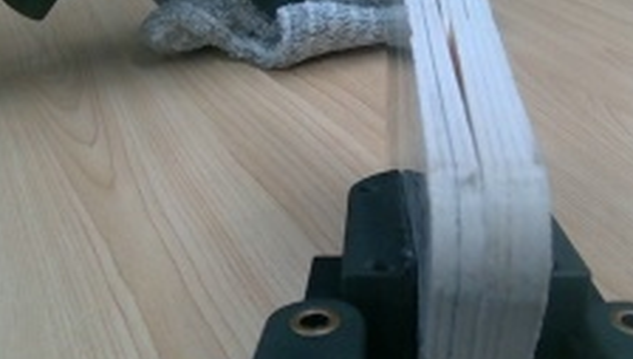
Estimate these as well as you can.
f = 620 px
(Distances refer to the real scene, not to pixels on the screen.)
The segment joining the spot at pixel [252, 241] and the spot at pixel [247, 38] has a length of 16 cm.
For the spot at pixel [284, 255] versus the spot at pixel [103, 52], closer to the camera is the spot at pixel [284, 255].
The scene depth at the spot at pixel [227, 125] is 31 cm.
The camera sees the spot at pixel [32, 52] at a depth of 40 cm.
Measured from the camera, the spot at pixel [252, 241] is 24 cm away.
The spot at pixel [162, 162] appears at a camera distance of 29 cm.
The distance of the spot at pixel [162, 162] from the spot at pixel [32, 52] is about 17 cm.
